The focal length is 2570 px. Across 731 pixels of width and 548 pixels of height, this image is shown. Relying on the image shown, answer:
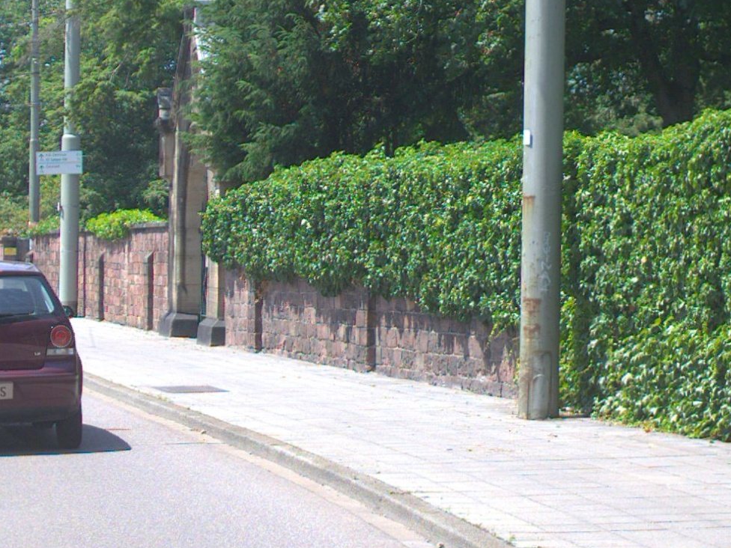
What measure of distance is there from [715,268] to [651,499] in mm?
4155

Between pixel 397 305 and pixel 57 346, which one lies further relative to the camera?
pixel 397 305

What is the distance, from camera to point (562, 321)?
20899 millimetres

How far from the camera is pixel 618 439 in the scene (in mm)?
19126

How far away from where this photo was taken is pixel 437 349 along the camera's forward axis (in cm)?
2742

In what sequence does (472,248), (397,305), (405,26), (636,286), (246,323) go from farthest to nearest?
(246,323) > (405,26) > (397,305) > (472,248) > (636,286)

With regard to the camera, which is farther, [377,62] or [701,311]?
[377,62]

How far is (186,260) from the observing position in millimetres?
44789

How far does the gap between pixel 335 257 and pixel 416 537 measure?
17.0 metres

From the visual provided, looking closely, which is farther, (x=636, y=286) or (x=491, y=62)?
(x=491, y=62)

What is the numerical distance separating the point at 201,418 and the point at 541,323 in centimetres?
312

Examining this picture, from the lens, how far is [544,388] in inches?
825

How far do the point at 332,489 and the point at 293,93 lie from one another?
19468mm

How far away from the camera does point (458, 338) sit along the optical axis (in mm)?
26512

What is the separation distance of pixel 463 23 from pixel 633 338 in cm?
1567

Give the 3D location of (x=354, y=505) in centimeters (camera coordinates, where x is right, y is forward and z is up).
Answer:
(-7, 1538, -138)

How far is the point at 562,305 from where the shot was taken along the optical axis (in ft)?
68.5

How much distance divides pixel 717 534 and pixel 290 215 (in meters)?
21.2

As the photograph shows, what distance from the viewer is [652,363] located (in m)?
20.0

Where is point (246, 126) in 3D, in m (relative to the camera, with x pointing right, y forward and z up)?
(-1.71, 37.09, 2.12)

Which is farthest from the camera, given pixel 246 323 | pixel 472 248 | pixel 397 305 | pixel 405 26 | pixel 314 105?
pixel 246 323

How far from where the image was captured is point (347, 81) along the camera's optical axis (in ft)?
117

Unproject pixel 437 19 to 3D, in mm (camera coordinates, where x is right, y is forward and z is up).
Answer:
(903, 32221, 3177)
